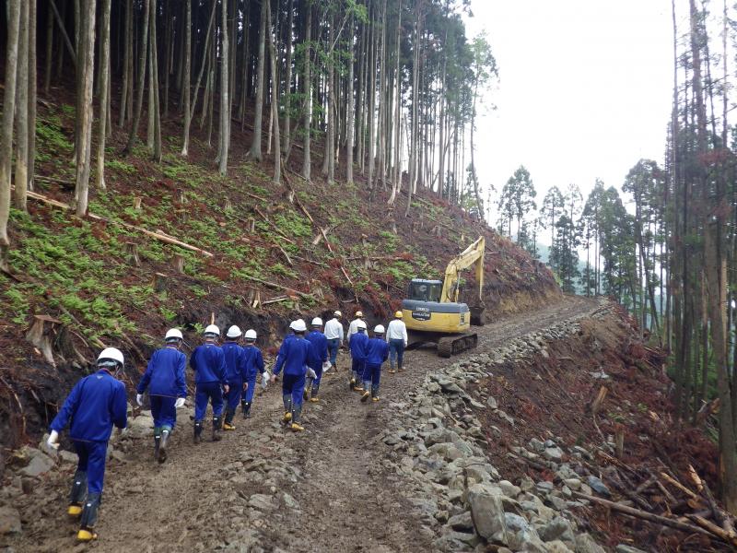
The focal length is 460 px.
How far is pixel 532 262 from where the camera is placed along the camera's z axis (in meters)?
43.2

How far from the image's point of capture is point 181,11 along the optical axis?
3278 cm

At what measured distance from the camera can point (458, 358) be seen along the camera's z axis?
1580 cm

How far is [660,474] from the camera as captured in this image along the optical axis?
13281 mm

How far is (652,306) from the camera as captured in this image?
33312mm

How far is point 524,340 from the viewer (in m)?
20.4

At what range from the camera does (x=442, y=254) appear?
2872 cm

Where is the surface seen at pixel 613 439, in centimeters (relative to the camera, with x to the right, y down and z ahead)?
(837, 556, 1563)

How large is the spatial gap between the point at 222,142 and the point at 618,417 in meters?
21.2

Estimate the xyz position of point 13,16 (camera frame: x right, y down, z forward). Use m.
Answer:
(-7.64, -5.60, 9.83)

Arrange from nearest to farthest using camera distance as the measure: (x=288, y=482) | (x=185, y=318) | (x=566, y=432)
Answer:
(x=288, y=482), (x=185, y=318), (x=566, y=432)

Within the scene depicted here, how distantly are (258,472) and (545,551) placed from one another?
153 inches

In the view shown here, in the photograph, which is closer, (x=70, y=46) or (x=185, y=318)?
(x=185, y=318)

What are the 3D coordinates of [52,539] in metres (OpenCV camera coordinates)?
(-3.42, 2.85, 4.95)

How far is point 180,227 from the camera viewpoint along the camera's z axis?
16156mm

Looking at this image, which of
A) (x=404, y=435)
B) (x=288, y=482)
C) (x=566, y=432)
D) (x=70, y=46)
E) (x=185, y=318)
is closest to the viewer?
(x=288, y=482)

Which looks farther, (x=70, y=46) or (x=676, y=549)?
(x=70, y=46)

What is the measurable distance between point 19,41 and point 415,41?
26.9 metres

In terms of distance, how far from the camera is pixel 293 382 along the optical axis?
8.85 metres

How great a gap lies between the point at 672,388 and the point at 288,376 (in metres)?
22.7

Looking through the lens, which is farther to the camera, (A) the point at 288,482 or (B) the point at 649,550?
(B) the point at 649,550

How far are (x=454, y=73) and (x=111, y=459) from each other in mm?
36710

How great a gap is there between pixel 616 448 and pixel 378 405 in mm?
8901
